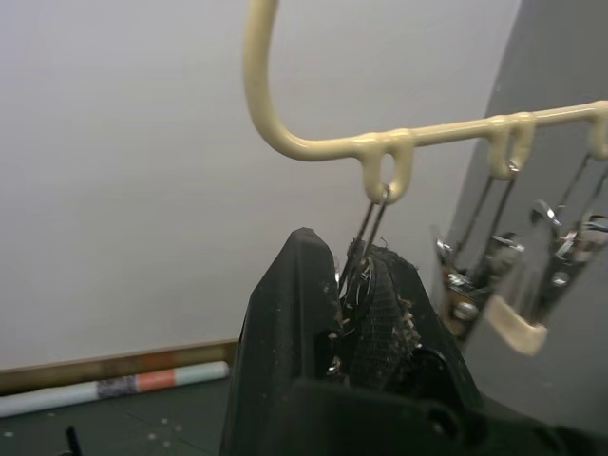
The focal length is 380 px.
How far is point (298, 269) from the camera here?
74 mm

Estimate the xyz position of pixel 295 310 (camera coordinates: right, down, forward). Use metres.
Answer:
(-0.001, 0.014, 0.066)

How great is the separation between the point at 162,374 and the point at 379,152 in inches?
39.35

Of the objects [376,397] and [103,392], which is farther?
[103,392]

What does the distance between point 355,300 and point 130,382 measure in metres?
1.00

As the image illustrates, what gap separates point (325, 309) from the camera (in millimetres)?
67

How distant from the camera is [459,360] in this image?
0.06 meters

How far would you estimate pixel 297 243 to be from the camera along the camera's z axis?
84 mm

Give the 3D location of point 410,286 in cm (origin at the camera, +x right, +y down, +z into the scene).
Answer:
(2.2, 1.2, 7.7)

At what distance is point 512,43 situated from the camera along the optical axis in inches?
33.87

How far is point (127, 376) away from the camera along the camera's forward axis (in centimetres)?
93.0

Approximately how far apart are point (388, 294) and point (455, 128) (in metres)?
0.06

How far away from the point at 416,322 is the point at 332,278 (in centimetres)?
1.8

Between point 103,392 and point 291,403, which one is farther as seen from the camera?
point 103,392

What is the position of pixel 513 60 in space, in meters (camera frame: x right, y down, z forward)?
(0.497, -0.397, 0.871)

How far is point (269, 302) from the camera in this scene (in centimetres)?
7.2

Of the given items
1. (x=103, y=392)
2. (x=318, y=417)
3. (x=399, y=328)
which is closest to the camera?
(x=318, y=417)

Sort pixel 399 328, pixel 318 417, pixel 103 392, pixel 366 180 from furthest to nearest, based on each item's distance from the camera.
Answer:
1. pixel 103 392
2. pixel 366 180
3. pixel 399 328
4. pixel 318 417

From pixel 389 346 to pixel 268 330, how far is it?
0.075ft

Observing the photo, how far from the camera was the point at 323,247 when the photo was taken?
8.5 cm

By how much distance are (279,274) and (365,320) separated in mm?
21

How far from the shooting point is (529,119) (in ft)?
0.37
